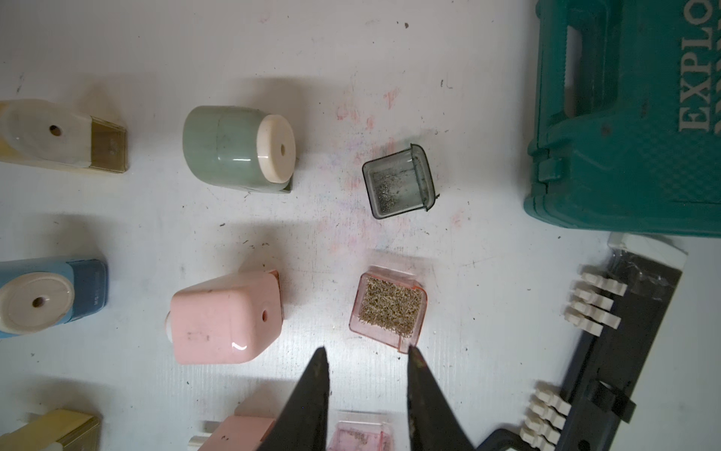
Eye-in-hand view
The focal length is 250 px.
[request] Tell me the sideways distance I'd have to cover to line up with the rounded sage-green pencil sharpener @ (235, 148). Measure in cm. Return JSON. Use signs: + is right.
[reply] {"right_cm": -9.2}
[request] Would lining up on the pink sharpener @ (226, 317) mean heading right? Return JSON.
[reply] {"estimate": false}
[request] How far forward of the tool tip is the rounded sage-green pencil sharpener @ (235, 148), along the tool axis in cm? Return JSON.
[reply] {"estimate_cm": 11.9}
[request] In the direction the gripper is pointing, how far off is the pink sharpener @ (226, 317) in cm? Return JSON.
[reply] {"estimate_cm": 7.2}
